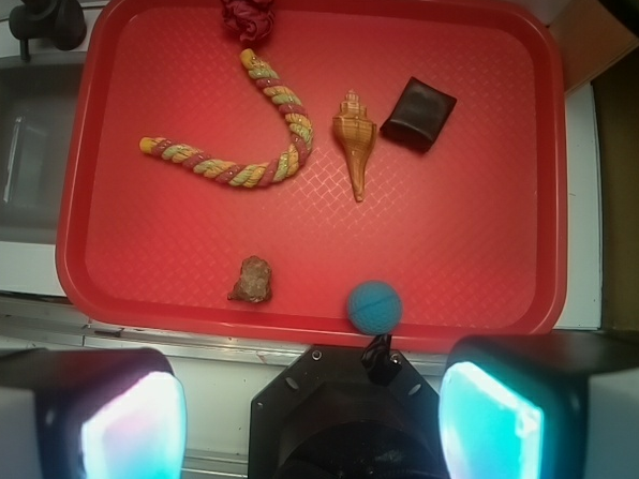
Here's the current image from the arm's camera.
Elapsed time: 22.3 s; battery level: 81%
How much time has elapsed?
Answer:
The elapsed time is 22.3 seconds.
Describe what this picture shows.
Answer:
A robot's gripper camera looks down at a red tray holding several small items, including a twisted multicoloured rope-like piece, a shell, a ball and a brown lump.
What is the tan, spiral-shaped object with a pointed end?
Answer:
A seashell
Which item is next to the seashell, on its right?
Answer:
The dark brown, square object is to the right of the seashell.
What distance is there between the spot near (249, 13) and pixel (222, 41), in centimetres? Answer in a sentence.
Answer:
The actual distance between the spot near (249, 13) and pixel (222, 41) is close to 3.6 centimeters.
